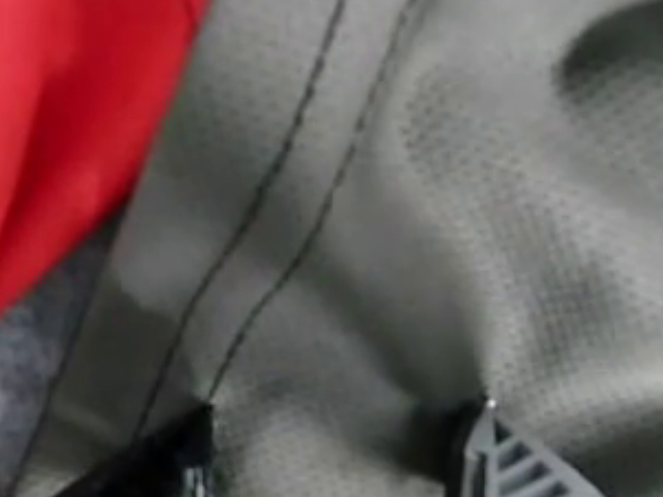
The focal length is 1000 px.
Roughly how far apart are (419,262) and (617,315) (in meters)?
0.025

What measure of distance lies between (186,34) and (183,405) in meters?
0.048

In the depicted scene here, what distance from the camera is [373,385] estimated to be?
12.7 centimetres

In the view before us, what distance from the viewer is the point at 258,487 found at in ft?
0.433

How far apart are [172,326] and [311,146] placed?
30 mm

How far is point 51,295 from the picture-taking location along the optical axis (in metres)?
0.127

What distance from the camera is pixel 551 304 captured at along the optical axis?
0.122 metres

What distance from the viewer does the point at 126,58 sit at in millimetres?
114

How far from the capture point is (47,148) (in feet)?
0.383

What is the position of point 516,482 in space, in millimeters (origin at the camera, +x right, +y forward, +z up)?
(19, 107, -25)

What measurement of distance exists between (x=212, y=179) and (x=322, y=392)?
3.2cm

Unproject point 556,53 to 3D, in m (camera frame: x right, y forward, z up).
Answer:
(0.025, 0.115, 0.022)

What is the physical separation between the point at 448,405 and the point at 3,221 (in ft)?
0.196

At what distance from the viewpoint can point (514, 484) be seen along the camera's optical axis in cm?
10.6

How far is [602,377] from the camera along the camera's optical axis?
0.123 m

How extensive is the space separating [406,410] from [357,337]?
1.2 centimetres

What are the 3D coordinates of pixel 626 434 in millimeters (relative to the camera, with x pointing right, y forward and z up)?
(37, 128, -23)

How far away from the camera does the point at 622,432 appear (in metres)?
0.127
